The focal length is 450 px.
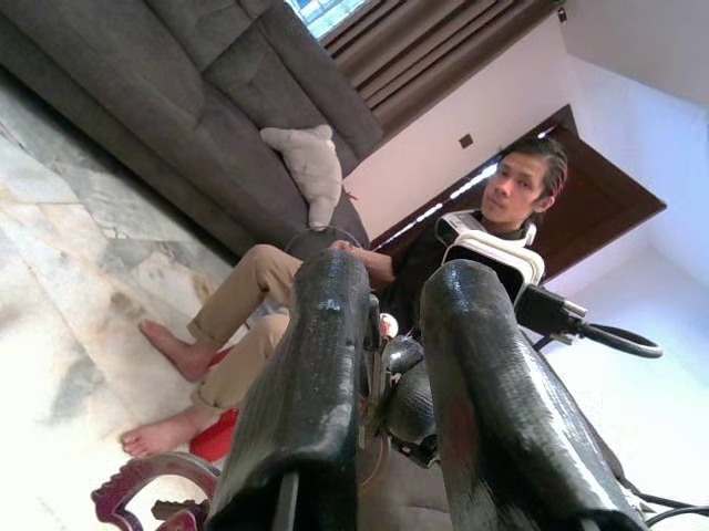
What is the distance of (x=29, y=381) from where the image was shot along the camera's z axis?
867 millimetres

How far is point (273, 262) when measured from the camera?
1118mm

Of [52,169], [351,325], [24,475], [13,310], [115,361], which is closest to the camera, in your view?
[351,325]

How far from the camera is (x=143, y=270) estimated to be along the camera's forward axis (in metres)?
1.326

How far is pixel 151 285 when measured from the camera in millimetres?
1316

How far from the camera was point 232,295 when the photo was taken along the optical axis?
3.742ft

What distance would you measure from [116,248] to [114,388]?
0.438m

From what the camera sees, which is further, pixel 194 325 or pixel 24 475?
pixel 194 325

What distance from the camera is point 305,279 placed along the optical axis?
0.307 feet

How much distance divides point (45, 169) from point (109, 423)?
0.708m

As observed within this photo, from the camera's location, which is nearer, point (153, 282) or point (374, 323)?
point (374, 323)

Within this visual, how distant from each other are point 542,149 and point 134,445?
1.115 metres

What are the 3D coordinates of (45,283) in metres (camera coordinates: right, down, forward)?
(-0.707, 0.041, 1.008)

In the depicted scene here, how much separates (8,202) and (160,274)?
43.6 cm

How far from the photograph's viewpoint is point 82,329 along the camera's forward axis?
3.375 feet

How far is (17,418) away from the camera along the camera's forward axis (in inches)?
32.19

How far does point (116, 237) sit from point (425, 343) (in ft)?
4.618

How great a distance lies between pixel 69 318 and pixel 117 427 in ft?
0.895

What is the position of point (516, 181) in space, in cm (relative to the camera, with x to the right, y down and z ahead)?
(35.6, -18.8, 100.7)

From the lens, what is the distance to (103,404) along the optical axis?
97.7 cm

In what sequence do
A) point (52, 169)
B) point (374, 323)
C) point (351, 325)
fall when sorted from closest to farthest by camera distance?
point (351, 325), point (374, 323), point (52, 169)

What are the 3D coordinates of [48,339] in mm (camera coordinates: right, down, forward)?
(-656, 156, 943)

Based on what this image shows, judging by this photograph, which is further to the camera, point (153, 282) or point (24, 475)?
point (153, 282)
